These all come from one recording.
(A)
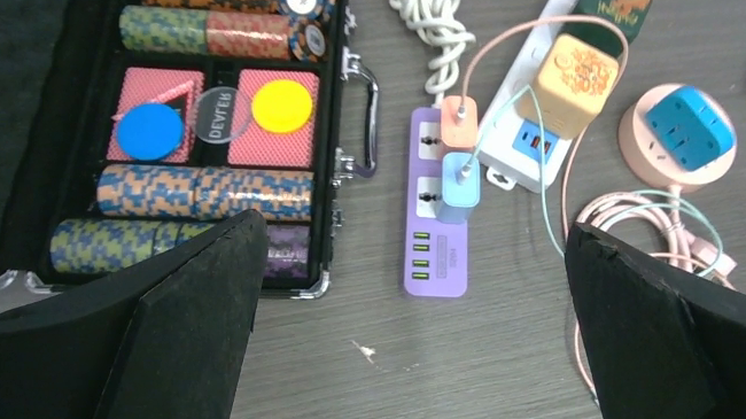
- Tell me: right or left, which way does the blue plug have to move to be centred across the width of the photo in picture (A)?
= left
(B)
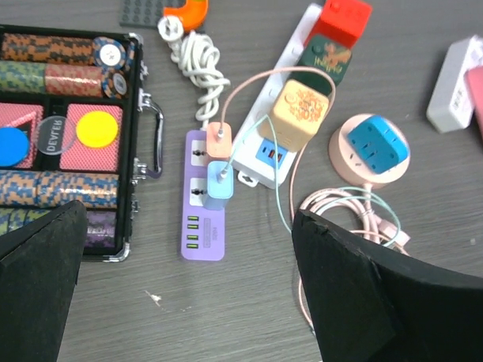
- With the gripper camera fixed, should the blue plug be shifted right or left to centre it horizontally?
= left
